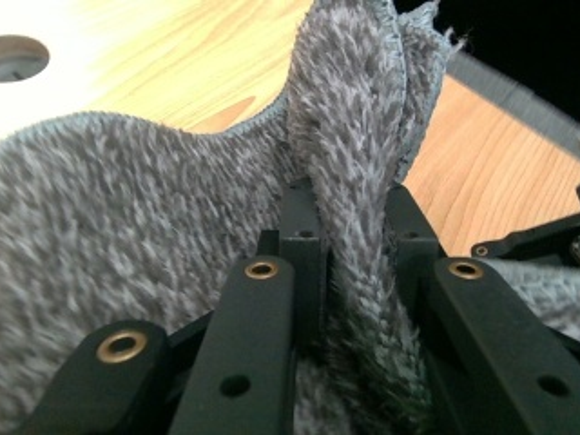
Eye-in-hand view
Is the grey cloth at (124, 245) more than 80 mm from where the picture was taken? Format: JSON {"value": true}
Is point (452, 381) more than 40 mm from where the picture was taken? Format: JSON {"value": true}
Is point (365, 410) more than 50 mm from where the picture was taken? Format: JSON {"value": true}
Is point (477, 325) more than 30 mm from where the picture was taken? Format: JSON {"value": true}
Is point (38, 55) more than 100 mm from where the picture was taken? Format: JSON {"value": true}
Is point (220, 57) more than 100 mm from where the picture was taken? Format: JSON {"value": true}
